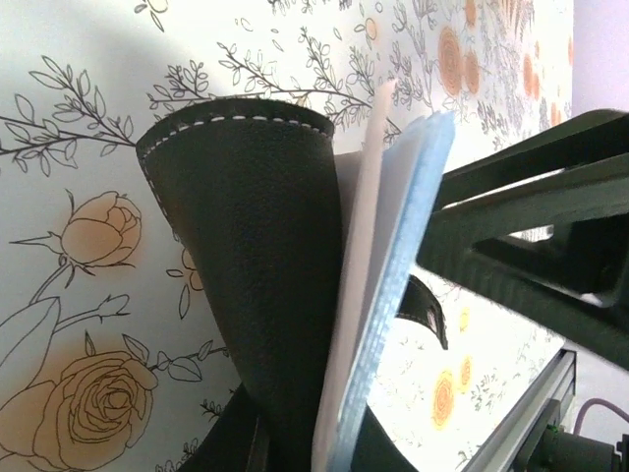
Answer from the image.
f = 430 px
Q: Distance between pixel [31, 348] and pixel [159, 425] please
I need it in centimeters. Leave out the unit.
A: 3.9
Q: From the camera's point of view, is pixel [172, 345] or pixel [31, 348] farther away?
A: pixel [172, 345]
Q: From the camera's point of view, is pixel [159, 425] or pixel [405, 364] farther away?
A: pixel [405, 364]
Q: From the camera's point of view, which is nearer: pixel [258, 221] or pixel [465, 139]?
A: pixel [258, 221]
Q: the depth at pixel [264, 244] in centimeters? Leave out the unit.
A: 6.5
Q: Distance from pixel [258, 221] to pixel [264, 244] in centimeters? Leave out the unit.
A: 0.4
